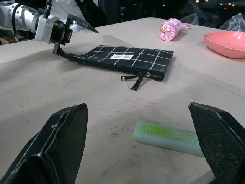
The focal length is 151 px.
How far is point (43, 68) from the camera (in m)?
0.365
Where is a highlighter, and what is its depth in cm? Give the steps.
Position in the image: (169, 138)
Opposite edges: (167, 148), (172, 127)
Apparent size = √((172 − 167)² + (148 − 127)²) = 22 px
Physical size ≈ 2.6 cm
Depth = focal length × physical size / apparent size = 151 × 2.6 / 22 = 17.8 cm
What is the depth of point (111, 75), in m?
0.317
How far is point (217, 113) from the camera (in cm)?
7.3
